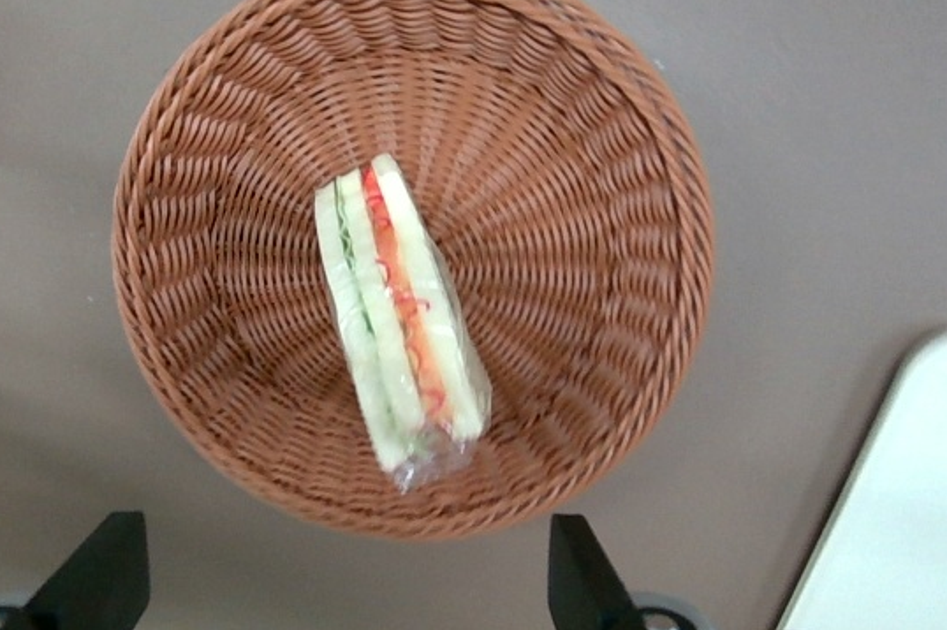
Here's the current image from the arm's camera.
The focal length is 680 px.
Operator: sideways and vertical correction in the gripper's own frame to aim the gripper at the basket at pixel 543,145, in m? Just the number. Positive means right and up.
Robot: (+0.085, +0.102)
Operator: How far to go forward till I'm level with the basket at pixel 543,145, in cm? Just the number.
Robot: 20.7
